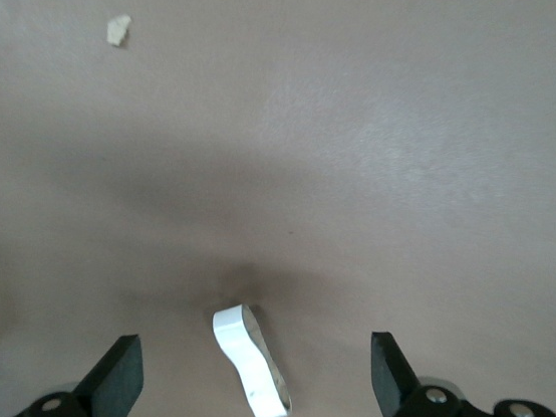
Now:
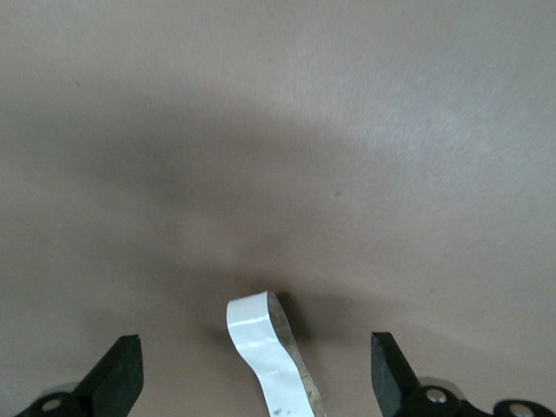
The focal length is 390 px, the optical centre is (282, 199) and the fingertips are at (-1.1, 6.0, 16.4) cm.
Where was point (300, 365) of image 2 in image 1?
[269, 359]
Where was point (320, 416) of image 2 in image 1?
[285, 398]
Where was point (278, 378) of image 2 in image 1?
[252, 368]
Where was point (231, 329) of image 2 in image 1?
[216, 332]
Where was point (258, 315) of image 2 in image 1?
[236, 321]
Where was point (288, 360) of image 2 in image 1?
[259, 355]
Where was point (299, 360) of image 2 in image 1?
[268, 355]
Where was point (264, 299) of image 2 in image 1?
[240, 311]
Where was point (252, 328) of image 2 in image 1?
[232, 331]
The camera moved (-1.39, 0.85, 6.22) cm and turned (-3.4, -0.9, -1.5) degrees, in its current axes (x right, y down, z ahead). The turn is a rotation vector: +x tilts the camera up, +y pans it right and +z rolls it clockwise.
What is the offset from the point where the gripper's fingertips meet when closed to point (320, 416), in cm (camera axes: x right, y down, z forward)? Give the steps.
Match in image 1: (285, 398)
Lens distortion: small
With the camera's turn undone = (285, 398) rotated by (3.4, 0.9, 1.5) degrees = (286, 370)
Parallax in y = 370 - 416 = -46 px
Pixels from centre = 370 - 199 = 171 px
Depth = (focal length × move down - pixels from centre × move ahead) / parallax = (390 × 0.85 - 171 × 6.22) / (-46) = (331.5 - 1063.62) / (-46) = -732.12 / (-46) = 15.9 cm
Right of the camera = (x - centre x) × depth / focal length = (320 - 282) × 15.9 / 390 = 1.5 cm
Down from the camera = (y - centre y) × depth / focal length = (416 - 199) × 15.9 / 390 = 8.8 cm
Offset = (right, down, depth) - fingertips = (1.5, 8.8, 15.9) - (-1.1, 6.0, 16.4) = (2.6, 2.8, -0.5) cm
If I closed now, would that point be between the fingertips? no
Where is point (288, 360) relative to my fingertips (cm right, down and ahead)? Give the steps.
Match in image 1: (259, 355)
Lens distortion: small
With the camera's turn undone = (259, 355) rotated by (3.4, 0.9, 1.5) degrees = (262, 328)
Parallax in y = 328 - 360 = -32 px
Pixels from centre = 328 - 199 = 129 px
Depth = (focal length × move down - pixels from centre × move ahead) / parallax = (390 × 0.85 - 129 × 6.22) / (-32) = (331.5 - 802.38) / (-32) = -470.88 / (-32) = 14.7 cm
Right of the camera = (x - centre x) × depth / focal length = (288 - 282) × 14.7 / 390 = 0.2 cm
Down from the camera = (y - centre y) × depth / focal length = (360 - 199) × 14.7 / 390 = 6.1 cm
Offset = (right, down, depth) - fingertips = (0.2, 6.1, 14.7) - (-1.1, 6.0, 16.4) = (1.3, 0.1, -1.7) cm
If I closed now, would that point be between the fingertips? yes
